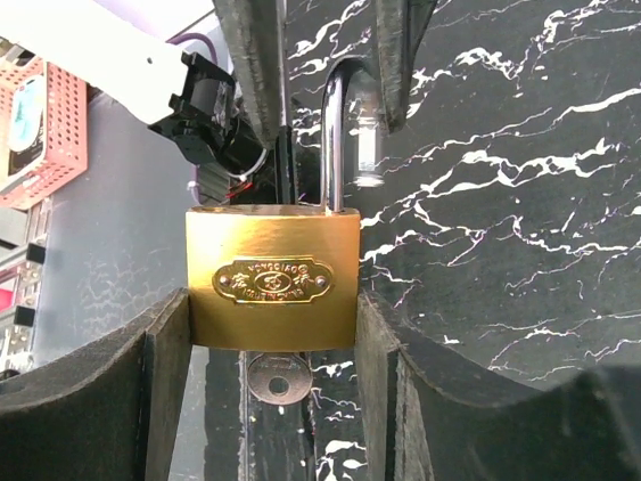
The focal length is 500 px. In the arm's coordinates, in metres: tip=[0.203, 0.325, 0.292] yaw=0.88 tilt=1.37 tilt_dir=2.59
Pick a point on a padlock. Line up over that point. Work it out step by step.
Padlock: at (272, 252)
Where the gripper would land: (273, 298)
Offset right in the picture ≈ 0.013 m
Offset up in the picture ≈ 0.005 m
Picture right, in the arm's axes = (cos(yaw), sin(yaw)) = (cos(0.88), sin(0.88)) = (0.637, 0.771)
Picture up, in the arm's axes = (-sin(yaw), cos(yaw)) = (-0.771, 0.637)
Move = offset right · picture right + offset up · picture up = 0.013 · (0.637, 0.771) + 0.005 · (-0.771, 0.637) = (0.004, 0.013) m
Target = tip + move = (0.203, 0.325) + (0.004, 0.013) = (0.207, 0.338) m
Length of the move = √(0.004² + 0.013²) = 0.014 m
Lined up before moving (within 0.02 m)? 0.014 < 0.02, so yes
